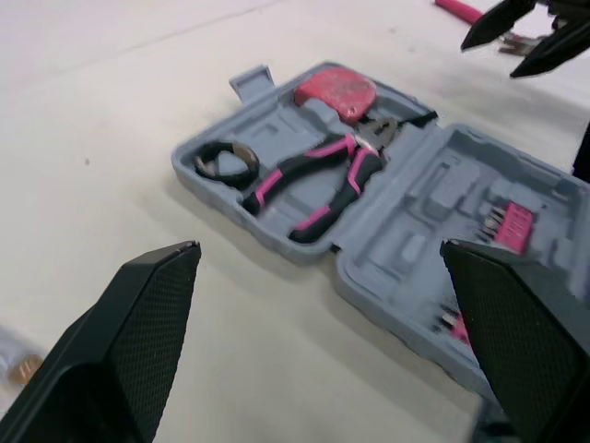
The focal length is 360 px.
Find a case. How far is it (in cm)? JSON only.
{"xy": [443, 179], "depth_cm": 25.6}
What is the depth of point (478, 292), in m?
0.08
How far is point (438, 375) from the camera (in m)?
0.17
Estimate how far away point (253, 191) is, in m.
0.22
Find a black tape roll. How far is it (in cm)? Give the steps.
Pixel: (238, 180)
Edge pixels: (197, 151), (258, 173)
Span in pixels = √((258 − 197)² + (173 − 151)²) = 65 px
True span ≈ 4.3 cm
Distance = focal length × true span / span in pixels = 360 × 4.3 / 65 = 23.8 cm
